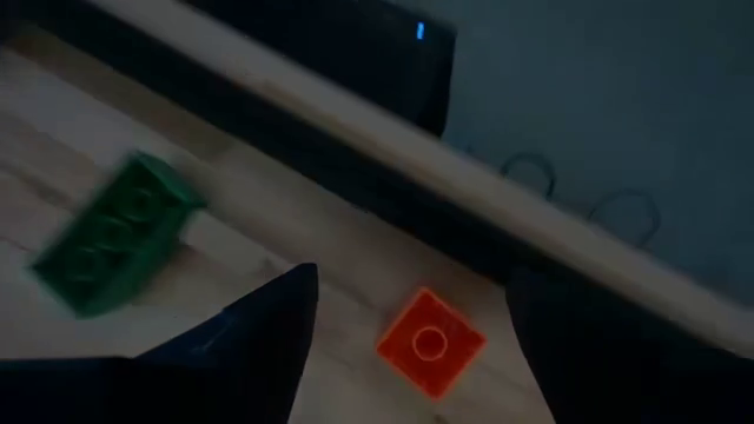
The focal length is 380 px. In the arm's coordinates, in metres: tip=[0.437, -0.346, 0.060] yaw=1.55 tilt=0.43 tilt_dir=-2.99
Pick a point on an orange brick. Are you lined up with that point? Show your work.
Orange brick: at (430, 343)
Where the gripper would land: (415, 265)
Gap right in the picture ≈ 0.006 m
Gap up in the picture ≈ -0.028 m
Picture right, in the arm's axes = (cos(yaw), sin(yaw)) = (cos(1.55), sin(1.55)) = (0.021, 1.000)
Picture up, in the arm's axes = (-sin(yaw), cos(yaw)) = (-1.000, 0.021)
Move = gap right * picture right + gap up * picture up = 0.006 * (0.021, 1.000) + (-0.028) * (-1.000, 0.021) = (0.028, 0.005) m
New position = tip + move = (0.437, -0.346) + (0.028, 0.005) = (0.465, -0.341) m
Length of the move = sqrt(0.028^2 + 0.005^2) = 0.028 m
Lined up (within 0.02 m)? 0.028 >= 0.02, so no
